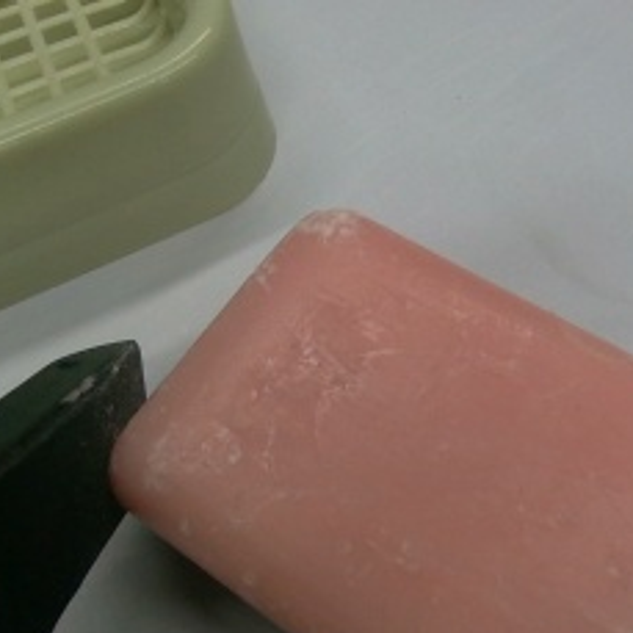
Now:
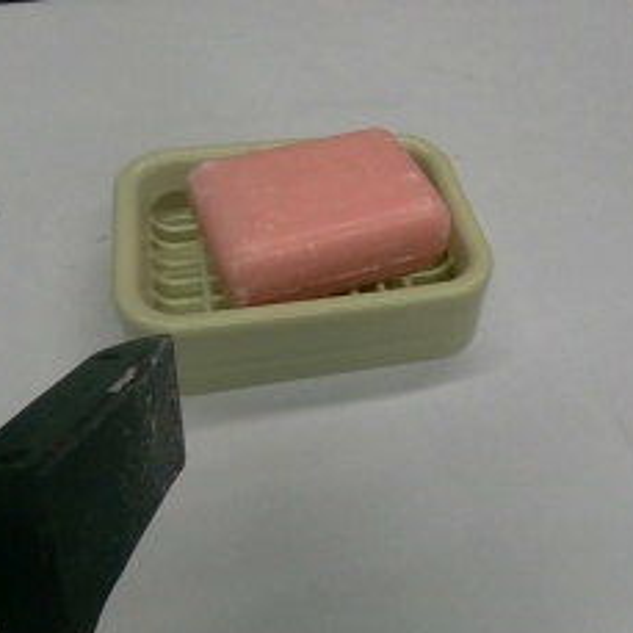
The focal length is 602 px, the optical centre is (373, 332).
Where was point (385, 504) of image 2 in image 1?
hidden
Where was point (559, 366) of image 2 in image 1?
[421, 173]
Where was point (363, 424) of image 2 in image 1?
hidden
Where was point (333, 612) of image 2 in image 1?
out of view
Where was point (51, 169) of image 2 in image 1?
out of view
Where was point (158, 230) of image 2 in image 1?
out of view
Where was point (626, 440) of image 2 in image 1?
[552, 267]
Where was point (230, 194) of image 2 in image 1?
out of view
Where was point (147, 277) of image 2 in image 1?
out of view
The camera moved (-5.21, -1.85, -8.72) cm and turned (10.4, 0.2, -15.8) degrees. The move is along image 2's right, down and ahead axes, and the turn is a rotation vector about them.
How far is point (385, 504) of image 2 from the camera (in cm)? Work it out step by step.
Match in image 1: hidden, so can't triangulate
Estimated depth ≈ 18.2 cm
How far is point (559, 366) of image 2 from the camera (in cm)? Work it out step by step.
Match in image 1: (421, 173)
Lens distortion: small
Without the rotation = (421, 173) rotated by (-10.4, -0.2, 15.8) degrees = (443, 302)
Shift in x = 443 − 559 = -116 px
Pixels from centre = 443 − 373 = 70 px
Depth = (focal length × move right − pixels from centre × move ahead) ÷ shift = (602 × (-5.21) − 70 × (-8.72)) ÷ (-116) = (-3136.42 − (-610.4)) ÷ (-116) = -2526.02 ÷ (-116) = 21.8 cm
